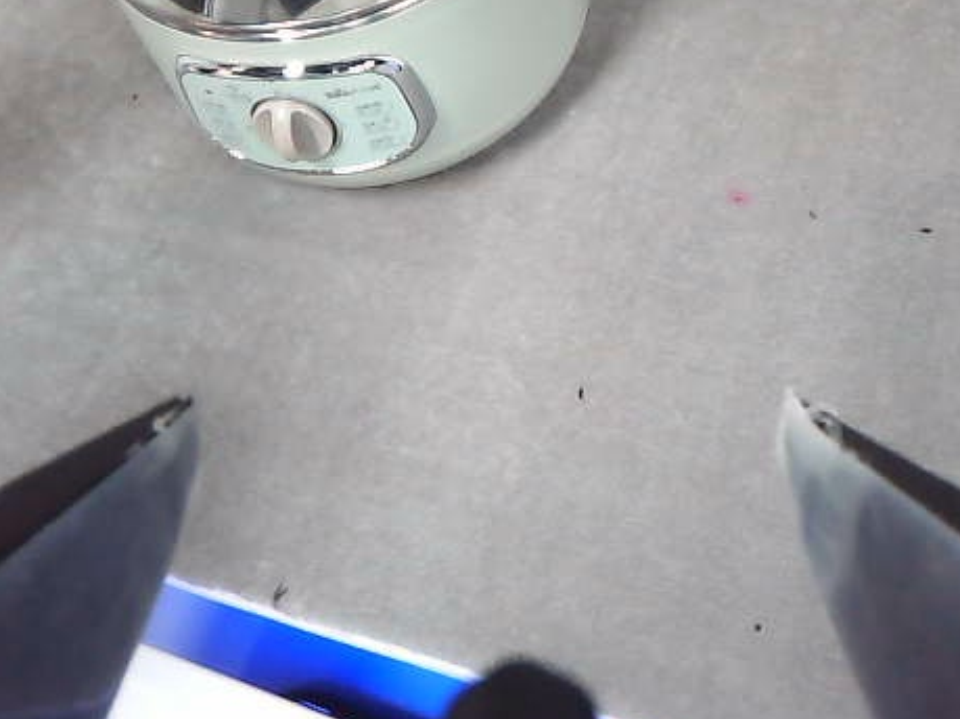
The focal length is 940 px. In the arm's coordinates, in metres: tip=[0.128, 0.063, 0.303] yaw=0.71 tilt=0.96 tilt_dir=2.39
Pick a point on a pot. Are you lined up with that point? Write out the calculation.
Pot: at (387, 34)
Where the gripper would land if it went straight down: (610, 707)
Offset right in the image ≈ -0.076 m
Offset up in the image ≈ 0.249 m
Image right, in the arm's axes = (cos(yaw), sin(yaw)) = (cos(0.71), sin(0.71)) = (0.758, 0.652)
Image up, in the arm's axes = (-sin(yaw), cos(yaw)) = (-0.652, 0.758)
Move = offset right · image right + offset up · image up = -0.076 · (0.758, 0.652) + 0.249 · (-0.652, 0.758) = (-0.220, 0.139) m
Goal = tip + move = (0.128, 0.063) + (-0.220, 0.139) = (-0.092, 0.202) m
Length of the move = √((-0.220)² + 0.139²) = 0.260 m
Lined up (within 0.02 m)? 0.260 ≥ 0.02, so no
